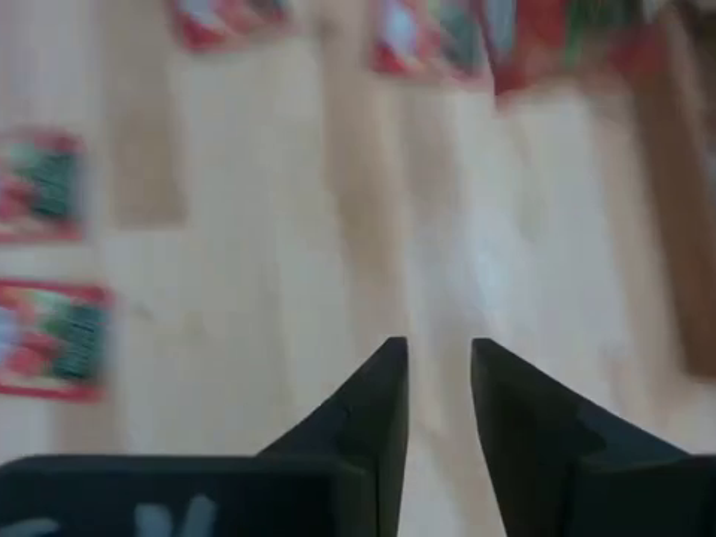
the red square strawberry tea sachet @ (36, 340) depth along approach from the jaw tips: 14.4 centimeters
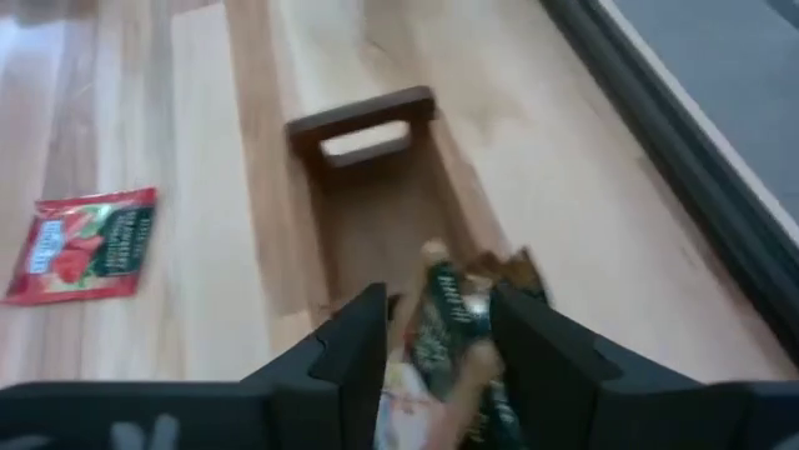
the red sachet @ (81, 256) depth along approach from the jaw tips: 11.2 centimeters
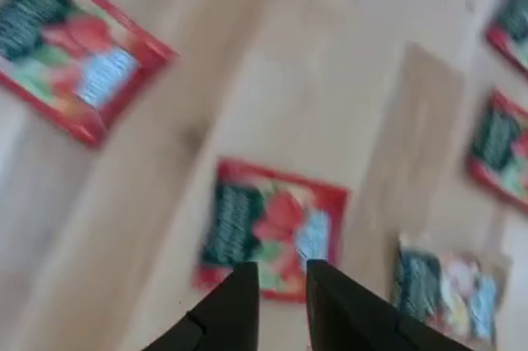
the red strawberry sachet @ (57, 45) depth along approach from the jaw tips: 11.6 centimeters
